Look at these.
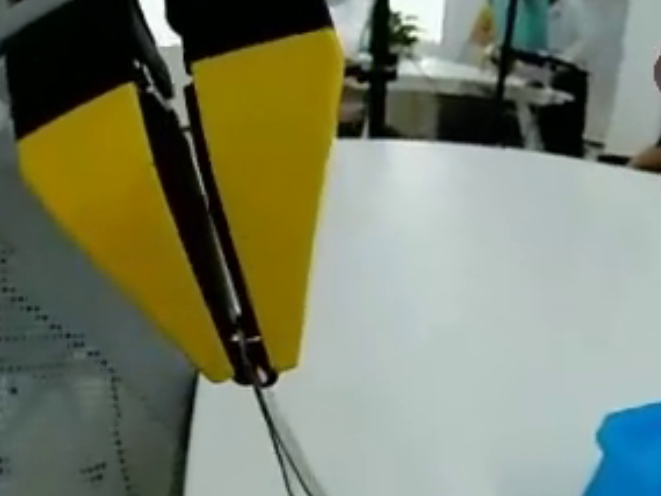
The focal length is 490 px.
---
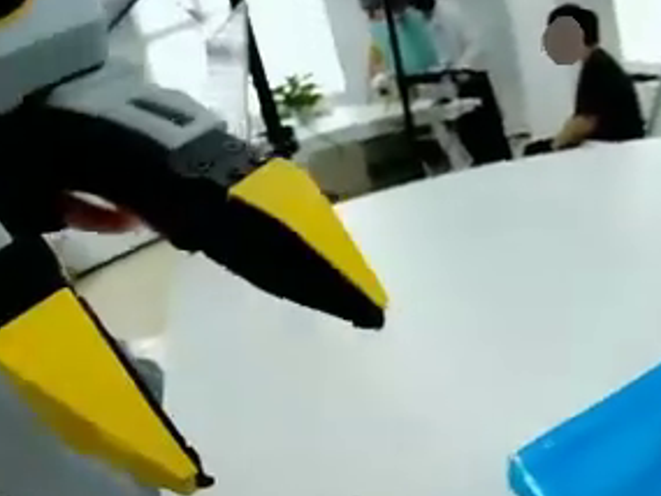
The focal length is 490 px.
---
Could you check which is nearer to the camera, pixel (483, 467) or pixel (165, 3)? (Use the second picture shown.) Pixel (483, 467).
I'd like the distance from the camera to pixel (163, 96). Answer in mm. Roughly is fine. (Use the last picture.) About 143 millimetres.
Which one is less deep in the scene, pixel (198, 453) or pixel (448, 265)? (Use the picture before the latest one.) Pixel (198, 453).
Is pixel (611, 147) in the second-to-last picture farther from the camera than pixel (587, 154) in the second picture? Yes.
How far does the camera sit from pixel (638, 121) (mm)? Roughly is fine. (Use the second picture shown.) About 1698 millimetres.
